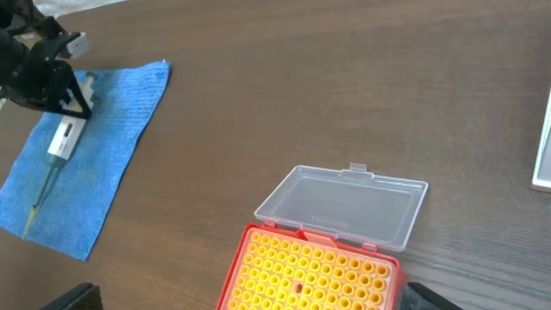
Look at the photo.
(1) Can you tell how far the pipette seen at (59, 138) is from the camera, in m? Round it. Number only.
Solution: 0.56
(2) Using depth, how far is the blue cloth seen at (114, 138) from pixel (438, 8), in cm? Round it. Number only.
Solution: 44
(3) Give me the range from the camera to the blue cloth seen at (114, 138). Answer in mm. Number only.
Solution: 527
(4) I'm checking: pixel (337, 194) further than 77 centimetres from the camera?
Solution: No
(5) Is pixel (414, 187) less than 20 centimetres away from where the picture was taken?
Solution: No
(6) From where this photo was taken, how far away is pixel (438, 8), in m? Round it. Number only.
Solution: 0.40
